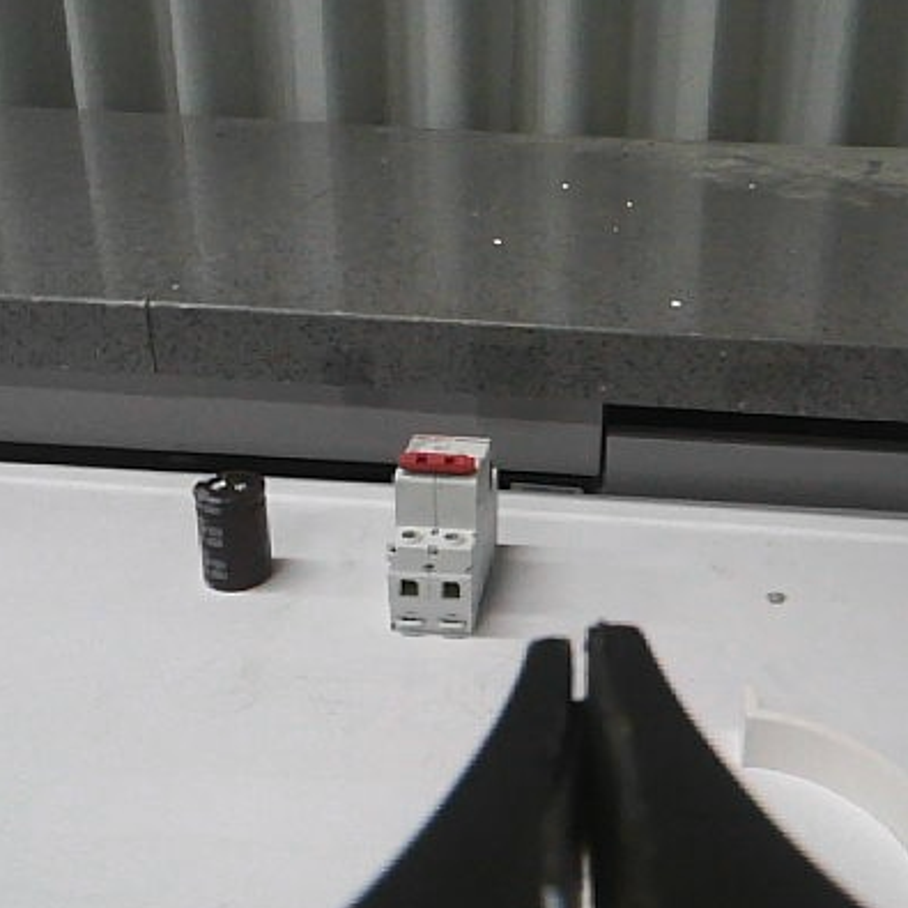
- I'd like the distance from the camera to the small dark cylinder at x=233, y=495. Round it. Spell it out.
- Forty-nine centimetres
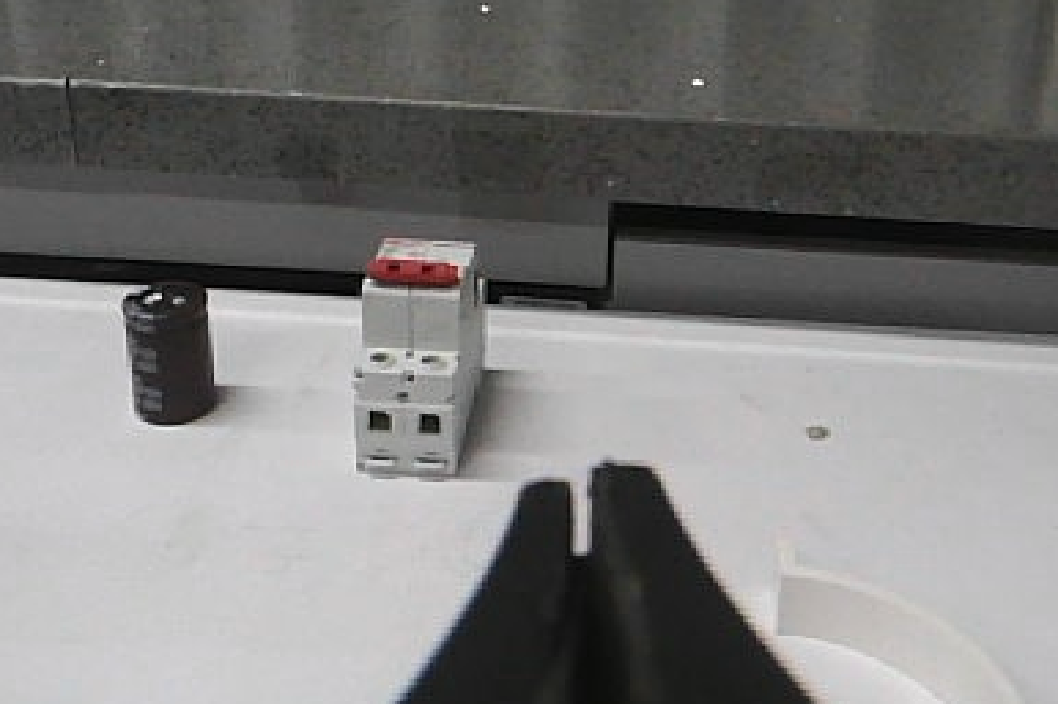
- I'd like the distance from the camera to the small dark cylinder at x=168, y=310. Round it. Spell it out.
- Forty-nine centimetres
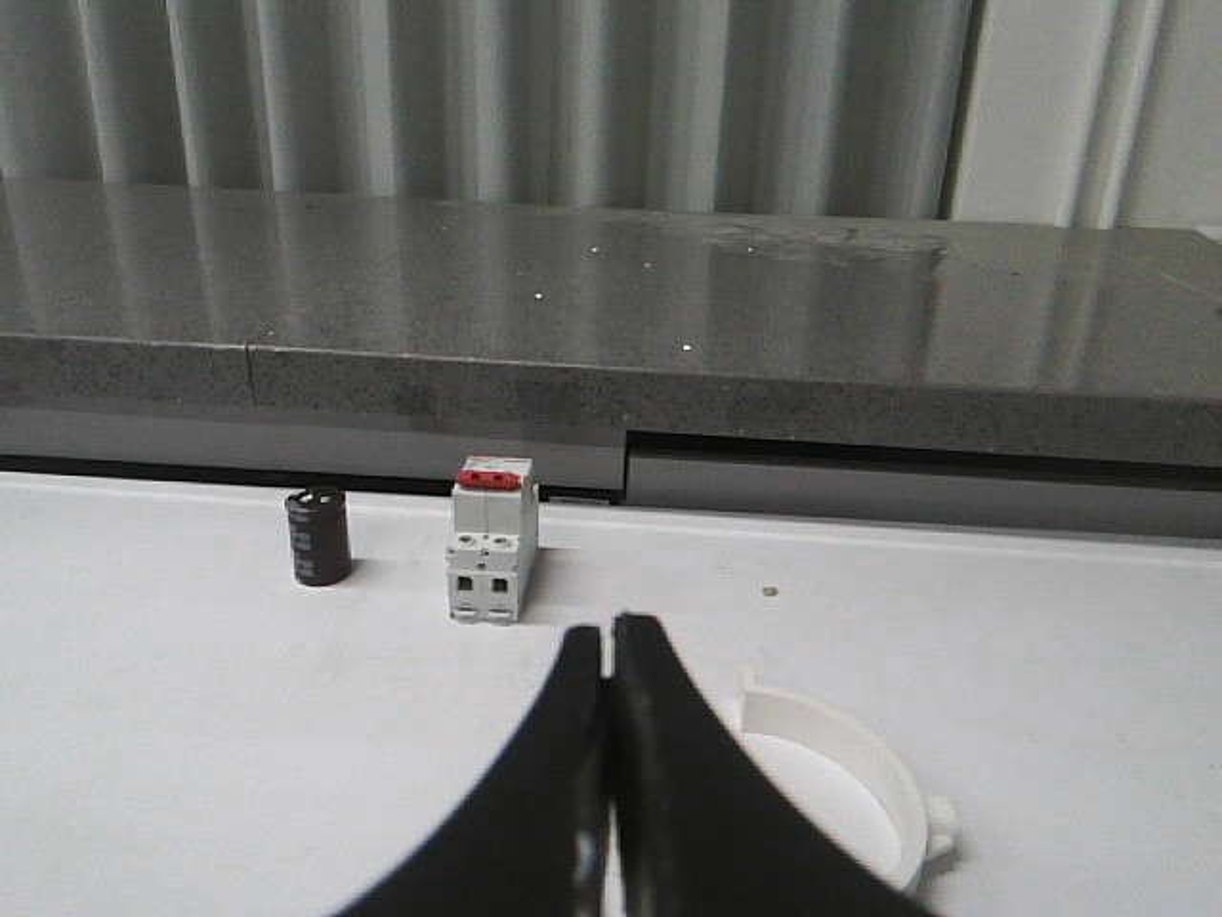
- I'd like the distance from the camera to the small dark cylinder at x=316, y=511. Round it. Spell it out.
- Forty-nine centimetres
